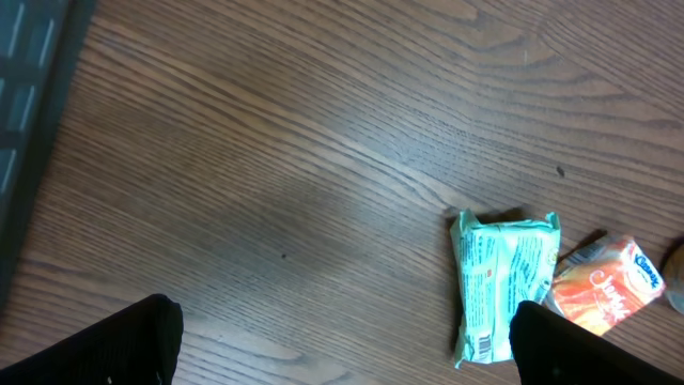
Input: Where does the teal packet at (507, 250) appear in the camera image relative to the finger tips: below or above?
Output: above
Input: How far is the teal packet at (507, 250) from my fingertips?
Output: 17.6 centimeters
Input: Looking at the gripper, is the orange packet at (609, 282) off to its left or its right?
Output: right
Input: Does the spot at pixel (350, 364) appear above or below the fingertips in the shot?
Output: below
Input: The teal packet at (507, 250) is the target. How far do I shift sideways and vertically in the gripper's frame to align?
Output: 11.0 centimeters to the right, 6.4 centimeters down
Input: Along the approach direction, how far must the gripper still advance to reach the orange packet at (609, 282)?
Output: 12.2 centimeters
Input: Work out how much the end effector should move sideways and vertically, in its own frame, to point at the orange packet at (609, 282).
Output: 19.0 centimeters to the right, 9.3 centimeters down
